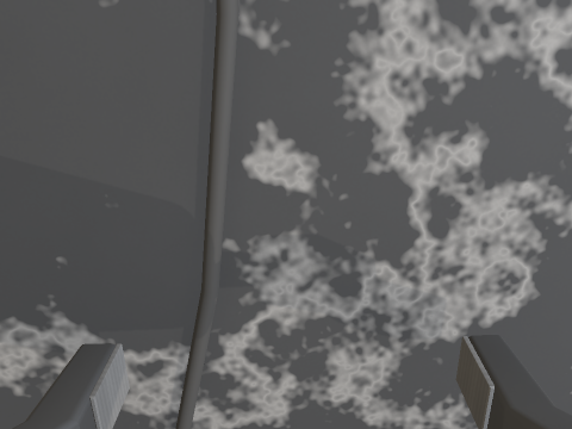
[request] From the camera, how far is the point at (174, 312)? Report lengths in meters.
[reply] 0.132 meters
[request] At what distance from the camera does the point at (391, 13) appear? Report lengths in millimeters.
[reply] 103 millimeters
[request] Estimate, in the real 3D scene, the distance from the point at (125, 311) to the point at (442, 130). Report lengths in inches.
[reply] 3.7 inches
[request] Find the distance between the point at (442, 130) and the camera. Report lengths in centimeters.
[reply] 11.3 centimeters
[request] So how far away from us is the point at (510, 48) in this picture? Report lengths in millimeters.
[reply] 106 millimeters
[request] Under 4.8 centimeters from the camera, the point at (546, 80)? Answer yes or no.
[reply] no
